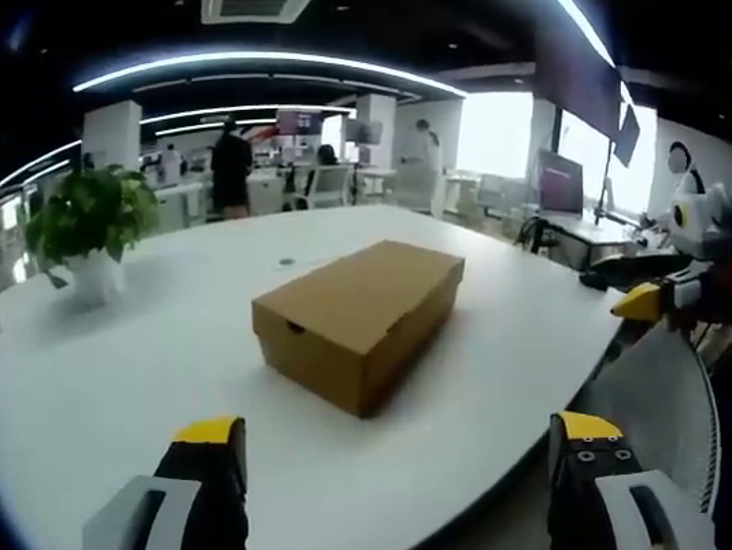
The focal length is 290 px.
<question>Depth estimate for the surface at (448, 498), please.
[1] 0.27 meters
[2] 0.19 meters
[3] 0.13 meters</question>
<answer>2</answer>
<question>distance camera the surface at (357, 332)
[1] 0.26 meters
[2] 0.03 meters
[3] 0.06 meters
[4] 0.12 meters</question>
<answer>1</answer>
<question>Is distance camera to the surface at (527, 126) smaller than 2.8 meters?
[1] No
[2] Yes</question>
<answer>1</answer>
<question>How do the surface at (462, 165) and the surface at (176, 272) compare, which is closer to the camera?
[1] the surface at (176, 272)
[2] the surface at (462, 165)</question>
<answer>1</answer>
